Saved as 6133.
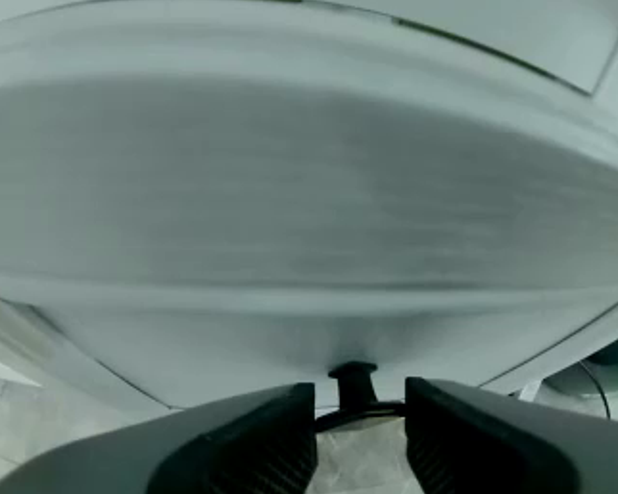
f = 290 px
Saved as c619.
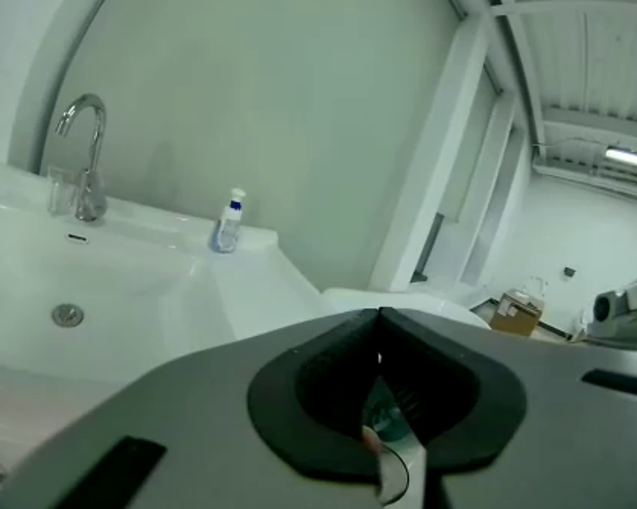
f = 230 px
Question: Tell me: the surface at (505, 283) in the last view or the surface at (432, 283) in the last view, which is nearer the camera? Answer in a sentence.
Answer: Of the two, the surface at (505, 283) in the last view and the surface at (432, 283) in the last view, the one nearest the camera is the surface at (432, 283) in the last view.

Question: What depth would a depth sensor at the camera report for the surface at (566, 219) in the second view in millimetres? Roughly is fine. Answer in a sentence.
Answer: The surface at (566, 219) in the second view is at a depth of 2111 mm.

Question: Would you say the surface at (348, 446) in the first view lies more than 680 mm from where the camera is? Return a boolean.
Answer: false

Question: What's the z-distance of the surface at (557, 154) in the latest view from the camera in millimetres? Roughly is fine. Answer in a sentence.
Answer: Measured from the camera, the surface at (557, 154) in the latest view is 1951 mm away.

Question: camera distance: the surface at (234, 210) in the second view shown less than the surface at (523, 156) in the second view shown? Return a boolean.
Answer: true

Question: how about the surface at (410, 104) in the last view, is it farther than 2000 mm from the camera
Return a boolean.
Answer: false

